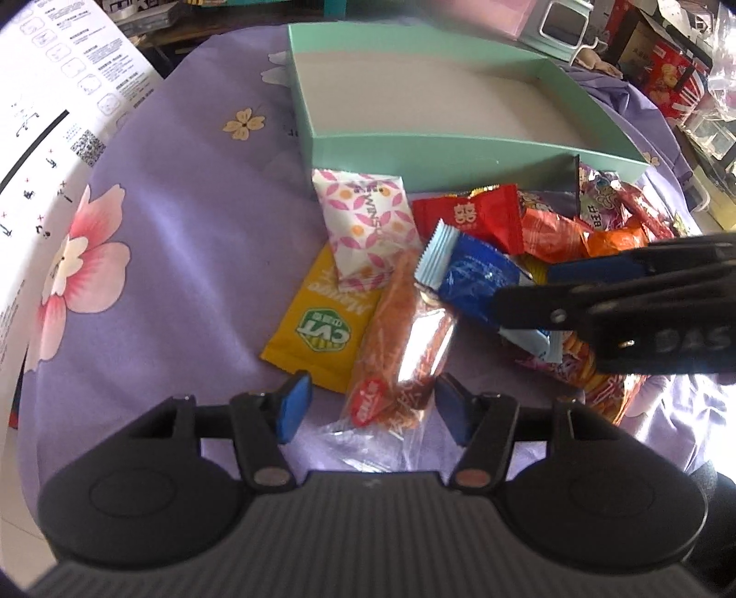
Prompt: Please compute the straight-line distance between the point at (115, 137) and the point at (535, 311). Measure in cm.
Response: ~39.3cm

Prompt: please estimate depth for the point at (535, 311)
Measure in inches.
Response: ~4.8in

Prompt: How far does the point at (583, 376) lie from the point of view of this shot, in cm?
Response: ~17.0cm

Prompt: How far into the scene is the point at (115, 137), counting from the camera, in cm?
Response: ~25.3cm

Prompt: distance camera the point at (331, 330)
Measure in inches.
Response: ~7.4in

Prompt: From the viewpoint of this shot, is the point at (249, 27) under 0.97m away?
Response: Yes

